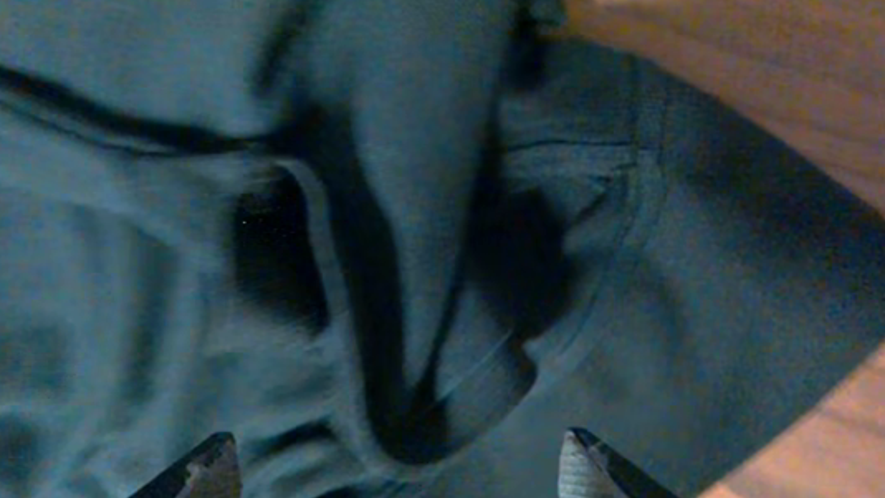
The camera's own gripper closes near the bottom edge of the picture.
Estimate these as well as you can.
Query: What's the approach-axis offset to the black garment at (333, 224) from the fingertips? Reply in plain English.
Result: Depth-wise, along the approach, the black garment at (333, 224) lies in front of the fingers by 8.8 centimeters.
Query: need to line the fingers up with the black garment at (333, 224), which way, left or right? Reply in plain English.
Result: The black garment at (333, 224) lies to the gripper's left.
